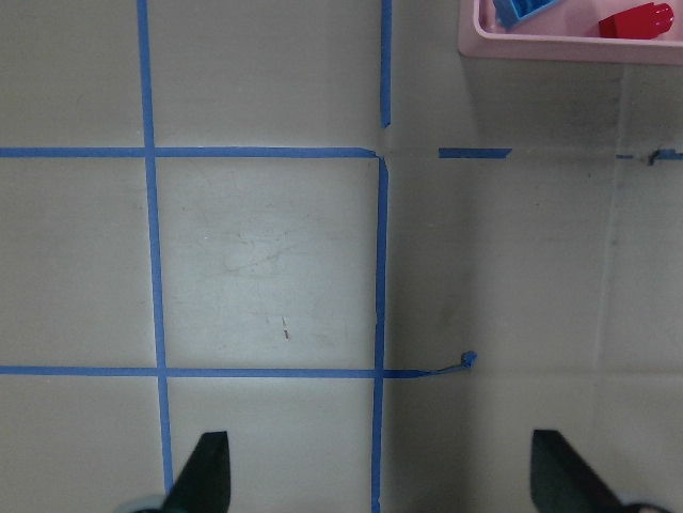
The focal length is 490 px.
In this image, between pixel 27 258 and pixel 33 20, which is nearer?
pixel 33 20

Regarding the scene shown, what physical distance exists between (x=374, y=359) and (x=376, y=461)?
12.3cm

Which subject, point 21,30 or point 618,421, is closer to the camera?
point 21,30

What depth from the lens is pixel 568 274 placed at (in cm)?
52.7

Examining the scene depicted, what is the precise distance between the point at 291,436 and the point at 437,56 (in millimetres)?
437

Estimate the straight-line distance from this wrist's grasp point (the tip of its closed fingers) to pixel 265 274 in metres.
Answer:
0.383

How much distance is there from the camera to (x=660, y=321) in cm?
53.6

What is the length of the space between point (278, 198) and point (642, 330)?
42.0 cm

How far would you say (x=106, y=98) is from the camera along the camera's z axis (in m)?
0.498

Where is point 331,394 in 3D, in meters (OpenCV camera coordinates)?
(-0.017, 0.156, 0.553)

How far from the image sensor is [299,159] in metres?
0.507

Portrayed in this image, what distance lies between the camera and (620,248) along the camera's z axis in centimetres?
52.2

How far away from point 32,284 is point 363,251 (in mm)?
359

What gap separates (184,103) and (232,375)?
0.294 meters

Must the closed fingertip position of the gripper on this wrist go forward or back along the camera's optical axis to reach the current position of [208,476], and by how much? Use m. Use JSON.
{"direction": "back", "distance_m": 0.037}

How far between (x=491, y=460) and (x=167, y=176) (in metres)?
0.477

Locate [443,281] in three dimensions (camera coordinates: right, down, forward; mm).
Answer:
(104, 28, 529)

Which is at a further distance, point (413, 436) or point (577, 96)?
point (413, 436)

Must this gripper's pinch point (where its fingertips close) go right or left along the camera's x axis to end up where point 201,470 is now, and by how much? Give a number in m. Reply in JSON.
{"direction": "left", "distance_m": 0.047}

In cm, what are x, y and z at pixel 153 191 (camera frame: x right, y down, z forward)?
(-20.1, -6.6, 51.4)

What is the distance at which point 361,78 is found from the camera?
493 mm

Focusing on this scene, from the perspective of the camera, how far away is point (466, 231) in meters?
0.520

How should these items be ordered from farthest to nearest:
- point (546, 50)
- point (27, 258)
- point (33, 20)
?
point (27, 258) → point (33, 20) → point (546, 50)

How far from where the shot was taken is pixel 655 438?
1.840 ft

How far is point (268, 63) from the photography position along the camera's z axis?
1.612 feet

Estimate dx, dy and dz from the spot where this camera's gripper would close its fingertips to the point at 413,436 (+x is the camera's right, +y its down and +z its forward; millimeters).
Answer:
(65, 147, 401)

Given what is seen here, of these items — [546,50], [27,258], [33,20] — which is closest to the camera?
[546,50]
